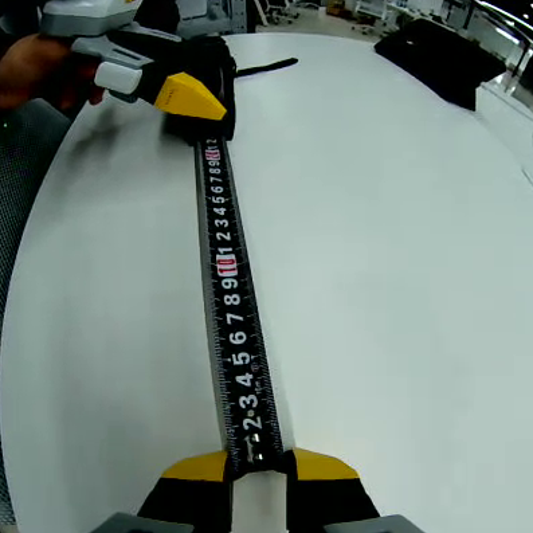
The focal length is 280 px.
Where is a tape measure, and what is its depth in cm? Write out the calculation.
Location: (238, 355)
Endpoints: (206, 310), (255, 302)
Apparent span = sqrt((255 - 206)**2 + (310 - 302)**2) = 50 px
Physical span ~ 2.3 cm
Distance = focal length * physical span / apparent span = 280 * 2.3 / 50 = 12.9 cm
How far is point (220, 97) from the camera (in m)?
0.17
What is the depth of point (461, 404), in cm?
12.9
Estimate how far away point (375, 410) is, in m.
0.13
